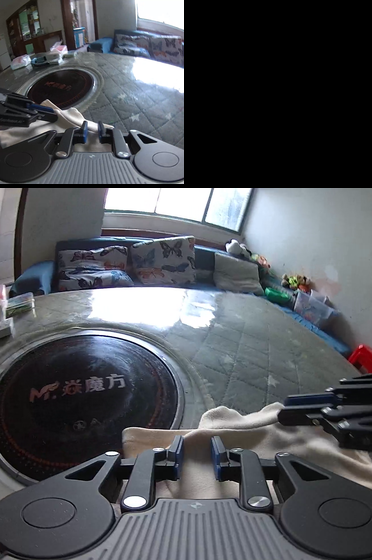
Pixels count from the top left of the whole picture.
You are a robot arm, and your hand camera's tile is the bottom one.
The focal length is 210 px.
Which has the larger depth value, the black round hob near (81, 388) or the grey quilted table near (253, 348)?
grey quilted table
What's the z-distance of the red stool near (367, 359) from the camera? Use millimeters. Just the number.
1252
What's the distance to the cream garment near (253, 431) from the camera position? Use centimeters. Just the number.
17.6
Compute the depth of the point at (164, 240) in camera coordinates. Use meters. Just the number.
1.641
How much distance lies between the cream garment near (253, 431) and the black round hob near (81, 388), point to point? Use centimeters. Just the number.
18.2
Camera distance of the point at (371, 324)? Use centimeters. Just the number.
140.0
